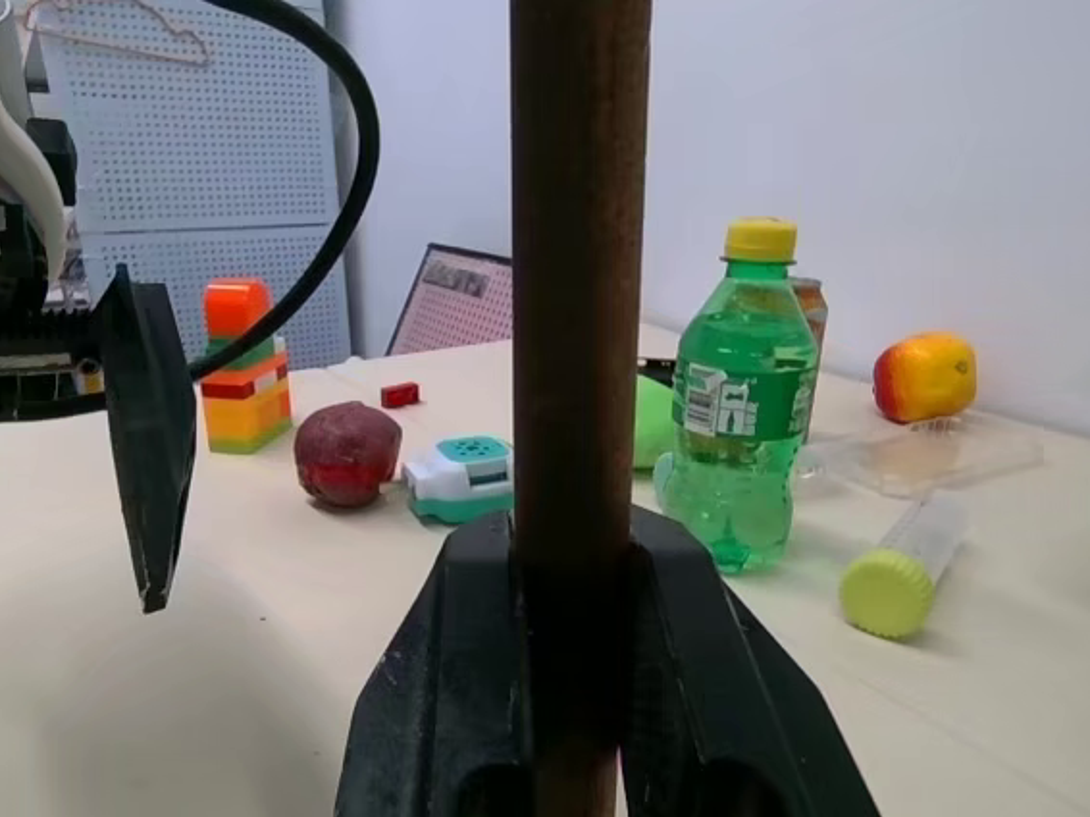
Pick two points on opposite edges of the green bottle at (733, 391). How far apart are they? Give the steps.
Actual span ≈ 6.1 cm
Edges: (674, 381), (810, 405)
Span in pixels = sqrt((810 - 674)^2 + (405 - 381)^2) = 138 px
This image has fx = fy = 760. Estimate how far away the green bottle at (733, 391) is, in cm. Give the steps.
Distance from the camera = focal length * actual span / span in pixels = 760 * 6.1 / 138 = 33.6 cm
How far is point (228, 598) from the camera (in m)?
0.339
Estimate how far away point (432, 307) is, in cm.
118.2
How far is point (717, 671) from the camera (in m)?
0.064
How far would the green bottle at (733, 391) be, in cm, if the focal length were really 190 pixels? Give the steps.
Distance from the camera = focal length * actual span / span in pixels = 190 * 6.1 / 138 = 8.4 cm
